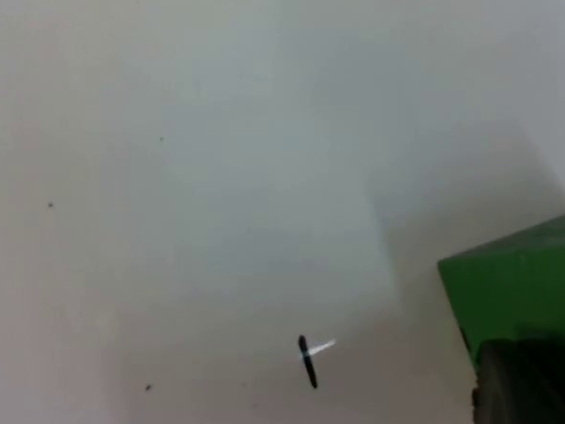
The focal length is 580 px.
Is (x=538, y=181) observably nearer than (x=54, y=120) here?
No

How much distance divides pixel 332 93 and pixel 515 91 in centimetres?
5.5

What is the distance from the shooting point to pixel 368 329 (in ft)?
0.47

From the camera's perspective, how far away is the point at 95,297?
129 mm

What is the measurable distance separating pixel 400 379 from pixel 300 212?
0.158 feet

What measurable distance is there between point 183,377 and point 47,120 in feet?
0.21

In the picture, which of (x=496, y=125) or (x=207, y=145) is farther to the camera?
(x=496, y=125)

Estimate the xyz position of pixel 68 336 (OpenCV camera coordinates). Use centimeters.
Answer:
(-4.6, 2.7, 12.6)

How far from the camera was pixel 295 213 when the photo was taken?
14.4cm

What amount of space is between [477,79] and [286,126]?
5.8 cm

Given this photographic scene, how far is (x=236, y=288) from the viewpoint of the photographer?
0.451ft

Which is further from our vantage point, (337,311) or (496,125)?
(496,125)

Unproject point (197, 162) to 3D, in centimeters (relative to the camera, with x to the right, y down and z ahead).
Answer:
(-2.0, -1.2, 14.0)

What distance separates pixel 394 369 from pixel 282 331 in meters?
0.03

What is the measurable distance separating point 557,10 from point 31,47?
147 mm

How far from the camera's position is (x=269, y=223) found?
0.466 feet

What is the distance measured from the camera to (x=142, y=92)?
140 mm

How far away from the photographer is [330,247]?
14.5 cm

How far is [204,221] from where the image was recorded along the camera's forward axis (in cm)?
13.8

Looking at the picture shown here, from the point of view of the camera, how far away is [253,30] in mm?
150

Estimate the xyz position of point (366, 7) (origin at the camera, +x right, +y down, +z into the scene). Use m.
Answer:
(0.023, -0.055, 0.160)
